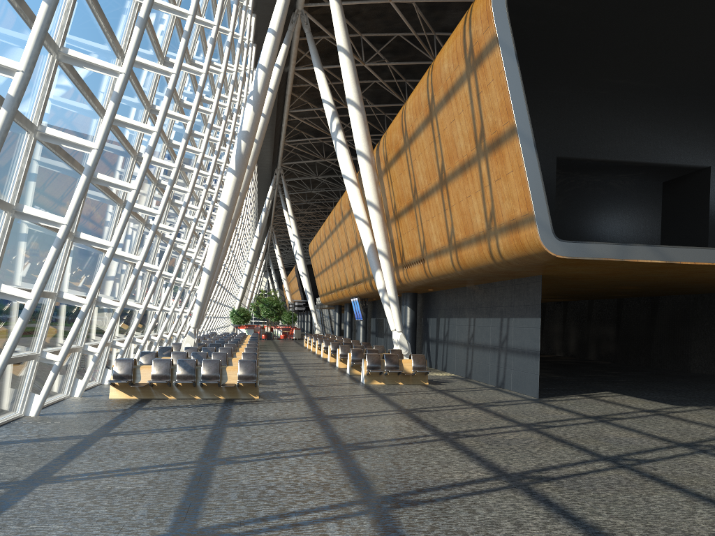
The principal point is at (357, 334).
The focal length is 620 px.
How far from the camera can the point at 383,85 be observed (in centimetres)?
4118

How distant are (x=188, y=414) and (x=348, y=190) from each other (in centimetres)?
1473

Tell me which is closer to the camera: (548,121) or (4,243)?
(4,243)

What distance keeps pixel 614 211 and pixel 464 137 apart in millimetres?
9039

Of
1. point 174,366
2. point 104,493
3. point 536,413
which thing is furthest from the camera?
point 174,366

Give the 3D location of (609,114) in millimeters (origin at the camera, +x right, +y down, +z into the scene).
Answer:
(7221, -6296, 17610)

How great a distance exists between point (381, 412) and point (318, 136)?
1717 inches

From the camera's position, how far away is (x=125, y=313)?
17.3 metres

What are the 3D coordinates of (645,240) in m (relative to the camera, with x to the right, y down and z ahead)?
(9.49, -3.11, 20.28)

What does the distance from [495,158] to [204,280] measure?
12004 millimetres

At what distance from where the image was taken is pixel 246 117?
19872 millimetres

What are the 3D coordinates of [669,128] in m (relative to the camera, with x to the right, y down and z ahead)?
(9.09, -6.02, 17.91)

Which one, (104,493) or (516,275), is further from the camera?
(516,275)

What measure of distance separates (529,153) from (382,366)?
330 inches

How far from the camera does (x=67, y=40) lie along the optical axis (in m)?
8.73

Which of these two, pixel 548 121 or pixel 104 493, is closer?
pixel 104 493

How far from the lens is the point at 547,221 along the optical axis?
11.2 m

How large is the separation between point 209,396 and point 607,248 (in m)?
8.87

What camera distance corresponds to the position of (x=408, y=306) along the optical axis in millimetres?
25776

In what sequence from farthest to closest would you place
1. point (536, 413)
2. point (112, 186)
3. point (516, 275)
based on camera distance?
point (516, 275) → point (536, 413) → point (112, 186)

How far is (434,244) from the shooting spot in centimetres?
1721

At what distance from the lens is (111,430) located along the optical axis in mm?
9742

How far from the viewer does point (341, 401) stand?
13812 mm
